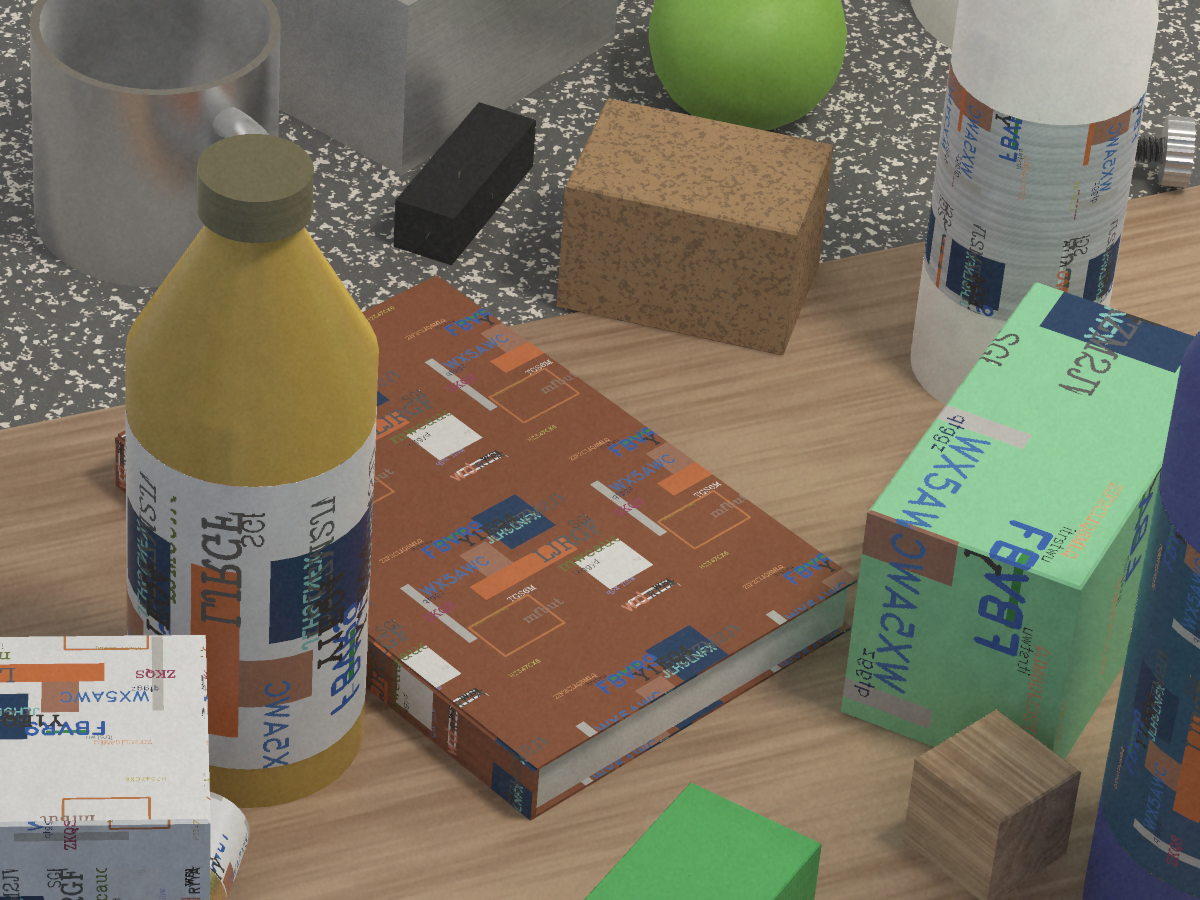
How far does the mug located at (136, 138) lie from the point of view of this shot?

1.38m

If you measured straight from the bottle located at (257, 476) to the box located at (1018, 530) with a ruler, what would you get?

0.22m

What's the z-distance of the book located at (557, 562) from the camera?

1.30m

